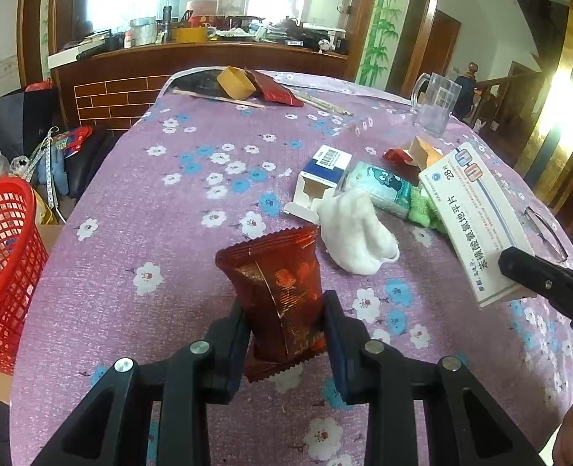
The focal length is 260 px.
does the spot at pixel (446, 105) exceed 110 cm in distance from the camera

nope

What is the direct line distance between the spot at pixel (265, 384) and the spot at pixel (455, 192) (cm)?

around 18.2 cm

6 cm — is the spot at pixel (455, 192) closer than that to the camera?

nope

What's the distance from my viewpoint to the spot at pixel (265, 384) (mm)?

around 130 mm

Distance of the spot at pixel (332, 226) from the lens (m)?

around 0.185 m

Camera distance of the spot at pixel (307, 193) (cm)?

around 22.7 cm

